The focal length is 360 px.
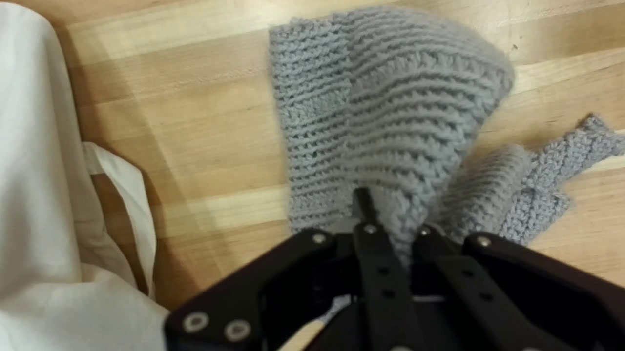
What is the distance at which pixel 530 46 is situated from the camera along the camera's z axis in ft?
0.76

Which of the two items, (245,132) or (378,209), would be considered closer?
(378,209)

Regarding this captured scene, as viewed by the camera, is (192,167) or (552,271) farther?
(192,167)

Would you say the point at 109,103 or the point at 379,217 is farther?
the point at 109,103

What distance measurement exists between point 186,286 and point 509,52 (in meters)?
0.29

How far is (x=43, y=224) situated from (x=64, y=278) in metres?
0.04

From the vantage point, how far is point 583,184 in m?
0.26

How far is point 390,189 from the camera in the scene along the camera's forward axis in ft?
0.47

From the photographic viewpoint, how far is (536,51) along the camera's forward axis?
9.17 inches

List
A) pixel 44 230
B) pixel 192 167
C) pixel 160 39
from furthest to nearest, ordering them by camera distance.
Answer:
pixel 192 167
pixel 160 39
pixel 44 230

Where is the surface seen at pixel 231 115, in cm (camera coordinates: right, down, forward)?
(-5.7, -4.2, 25.0)

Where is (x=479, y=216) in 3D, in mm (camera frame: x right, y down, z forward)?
(86, 21, 186)

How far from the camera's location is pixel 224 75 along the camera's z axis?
0.798 feet

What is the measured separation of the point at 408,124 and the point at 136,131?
197 millimetres

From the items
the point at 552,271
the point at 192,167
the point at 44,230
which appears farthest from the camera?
the point at 192,167

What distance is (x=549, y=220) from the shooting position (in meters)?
0.24

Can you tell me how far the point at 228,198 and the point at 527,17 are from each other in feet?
0.77

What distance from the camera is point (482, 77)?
14.1cm

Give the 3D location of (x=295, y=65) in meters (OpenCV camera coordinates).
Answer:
(-0.011, -0.071, 0.228)

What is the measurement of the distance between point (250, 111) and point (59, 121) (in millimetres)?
126

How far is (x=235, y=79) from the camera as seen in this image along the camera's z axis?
0.800 ft

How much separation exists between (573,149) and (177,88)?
263 mm

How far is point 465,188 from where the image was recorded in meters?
0.21
